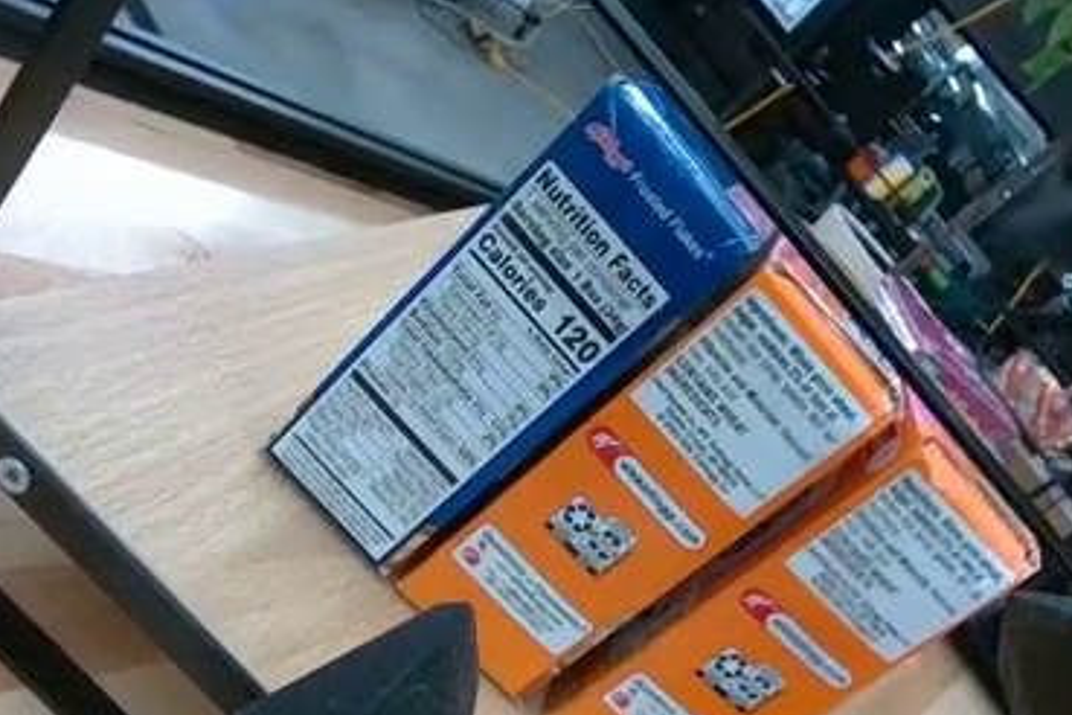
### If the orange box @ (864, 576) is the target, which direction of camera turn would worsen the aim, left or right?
left

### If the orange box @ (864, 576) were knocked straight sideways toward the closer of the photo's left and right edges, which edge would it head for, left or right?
right

